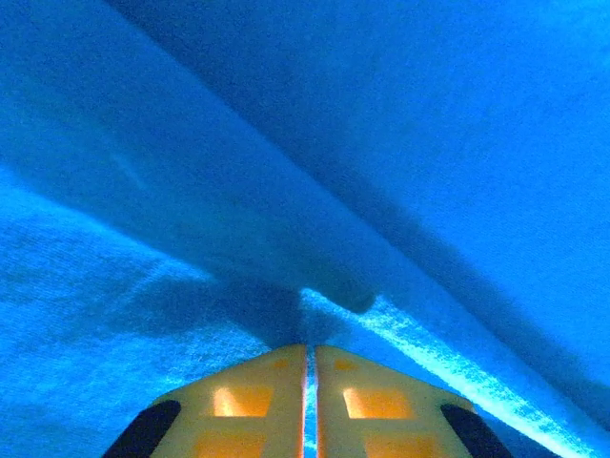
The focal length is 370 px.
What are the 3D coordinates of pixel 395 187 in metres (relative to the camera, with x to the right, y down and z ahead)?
(0.021, -0.010, 0.086)

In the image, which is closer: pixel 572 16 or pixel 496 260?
pixel 572 16

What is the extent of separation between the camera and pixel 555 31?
0.078m

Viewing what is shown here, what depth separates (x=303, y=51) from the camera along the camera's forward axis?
0.071m

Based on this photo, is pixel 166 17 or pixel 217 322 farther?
pixel 217 322

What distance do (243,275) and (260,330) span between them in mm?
16

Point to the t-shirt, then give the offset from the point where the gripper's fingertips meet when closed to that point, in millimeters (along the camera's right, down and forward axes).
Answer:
(429, 143), offset (27, -53, -9)

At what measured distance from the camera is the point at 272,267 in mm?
80

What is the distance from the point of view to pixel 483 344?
0.301ft

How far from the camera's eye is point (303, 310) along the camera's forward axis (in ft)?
0.296

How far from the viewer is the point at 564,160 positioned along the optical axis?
93 mm

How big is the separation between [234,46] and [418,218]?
56 mm

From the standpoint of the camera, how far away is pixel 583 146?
0.092m

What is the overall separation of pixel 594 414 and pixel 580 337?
4.7 centimetres

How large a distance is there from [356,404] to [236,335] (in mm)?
33

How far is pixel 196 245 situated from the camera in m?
0.076

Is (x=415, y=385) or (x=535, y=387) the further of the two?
(x=535, y=387)

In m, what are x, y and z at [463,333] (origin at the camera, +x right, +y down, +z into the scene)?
(0.038, 0.025, 0.088)
